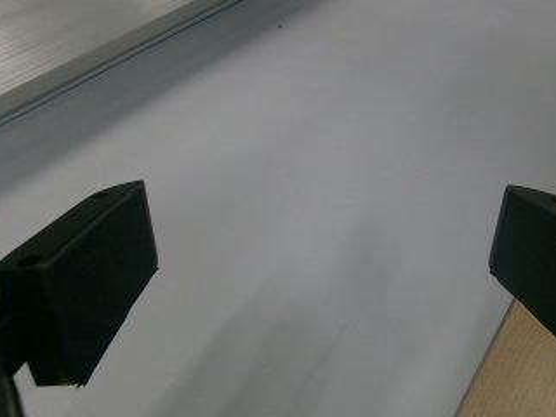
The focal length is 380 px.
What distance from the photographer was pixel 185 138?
0.639 feet

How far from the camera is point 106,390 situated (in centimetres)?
12.7

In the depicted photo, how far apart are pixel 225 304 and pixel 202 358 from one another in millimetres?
21

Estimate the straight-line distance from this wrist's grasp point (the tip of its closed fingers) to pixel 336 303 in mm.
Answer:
57

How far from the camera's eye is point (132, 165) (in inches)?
7.22

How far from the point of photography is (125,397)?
0.411 feet

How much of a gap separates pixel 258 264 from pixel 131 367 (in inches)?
2.25

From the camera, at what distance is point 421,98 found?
21.6cm

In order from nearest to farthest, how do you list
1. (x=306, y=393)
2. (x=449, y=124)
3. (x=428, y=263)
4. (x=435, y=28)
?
(x=306, y=393) < (x=428, y=263) < (x=449, y=124) < (x=435, y=28)

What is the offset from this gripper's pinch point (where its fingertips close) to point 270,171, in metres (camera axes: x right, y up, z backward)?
(-0.014, 0.013, -0.075)

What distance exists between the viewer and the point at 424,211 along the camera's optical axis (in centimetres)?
17.0

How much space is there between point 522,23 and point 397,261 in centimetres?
23.5

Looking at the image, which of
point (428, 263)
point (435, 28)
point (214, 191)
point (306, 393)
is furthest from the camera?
point (435, 28)

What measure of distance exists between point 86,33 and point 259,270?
0.175m

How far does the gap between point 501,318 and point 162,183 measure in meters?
0.155

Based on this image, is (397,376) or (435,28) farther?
(435,28)

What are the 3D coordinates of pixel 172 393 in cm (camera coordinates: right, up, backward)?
(-3.5, -6.1, -12.6)

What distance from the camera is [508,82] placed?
0.747 ft

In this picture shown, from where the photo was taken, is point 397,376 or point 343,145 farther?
point 343,145

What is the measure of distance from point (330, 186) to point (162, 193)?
7.8 cm

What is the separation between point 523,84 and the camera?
22.7cm

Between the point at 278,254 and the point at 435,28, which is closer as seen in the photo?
the point at 278,254

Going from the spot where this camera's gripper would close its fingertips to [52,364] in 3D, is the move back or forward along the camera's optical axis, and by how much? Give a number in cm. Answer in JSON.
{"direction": "back", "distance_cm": 3.6}

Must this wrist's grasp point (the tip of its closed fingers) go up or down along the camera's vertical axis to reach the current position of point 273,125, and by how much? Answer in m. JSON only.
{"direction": "up", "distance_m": 0.039}

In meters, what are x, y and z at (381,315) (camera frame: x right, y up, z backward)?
(0.039, -0.041, -0.142)

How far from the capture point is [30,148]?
0.189m

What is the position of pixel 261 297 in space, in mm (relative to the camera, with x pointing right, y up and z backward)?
(-6, -34, -145)
